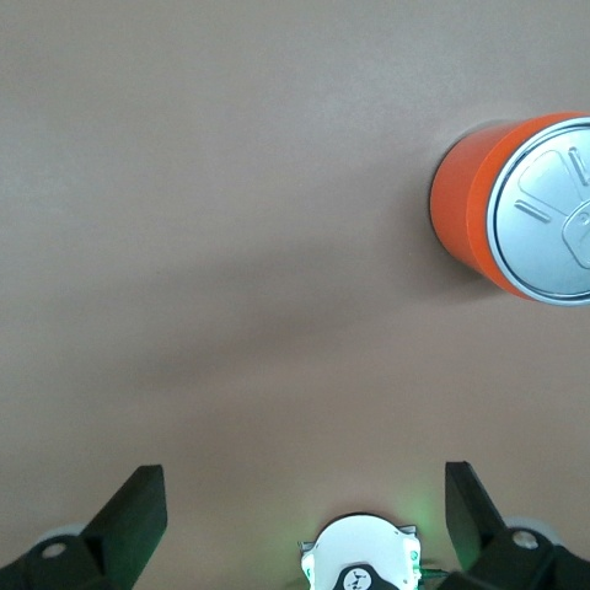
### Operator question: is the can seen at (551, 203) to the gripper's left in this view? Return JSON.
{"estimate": false}

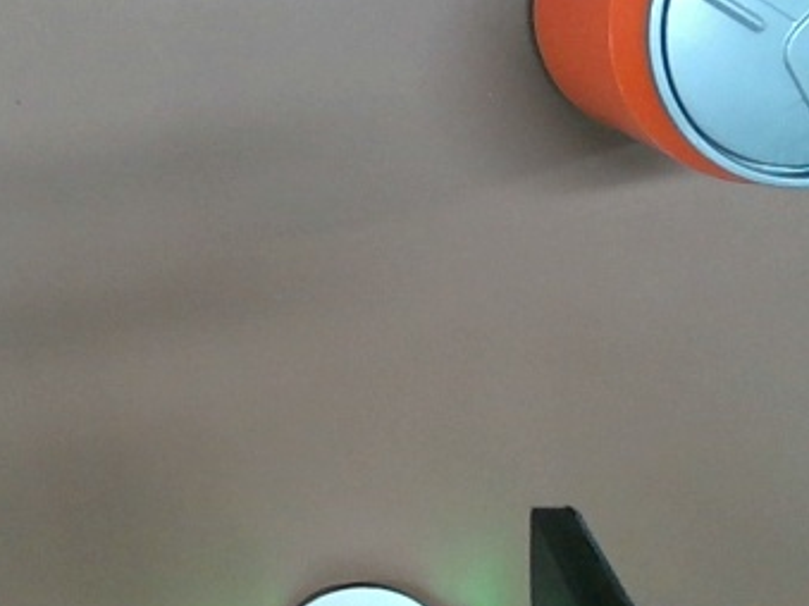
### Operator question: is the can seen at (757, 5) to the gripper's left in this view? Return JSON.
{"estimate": false}

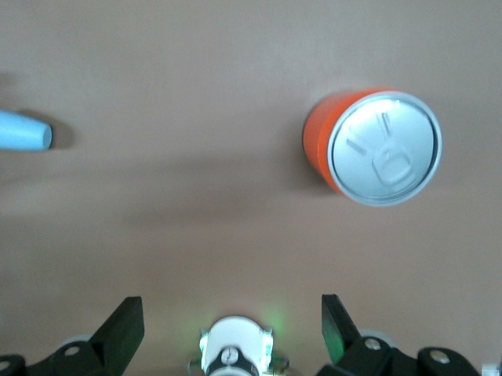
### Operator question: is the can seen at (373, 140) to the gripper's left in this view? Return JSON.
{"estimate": false}

